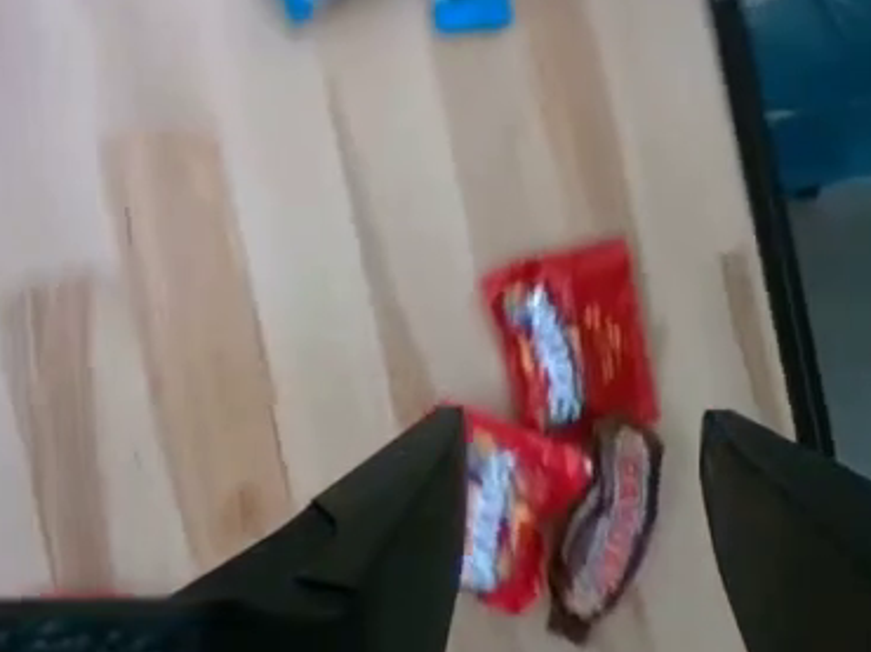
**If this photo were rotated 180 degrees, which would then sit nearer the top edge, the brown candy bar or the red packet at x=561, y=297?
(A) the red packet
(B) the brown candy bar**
(B) the brown candy bar

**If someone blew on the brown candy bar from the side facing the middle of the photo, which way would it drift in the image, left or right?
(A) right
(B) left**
(A) right

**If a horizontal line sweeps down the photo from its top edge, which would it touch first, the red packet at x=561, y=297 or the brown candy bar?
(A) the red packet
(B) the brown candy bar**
(A) the red packet

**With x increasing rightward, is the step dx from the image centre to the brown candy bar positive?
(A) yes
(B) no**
(A) yes

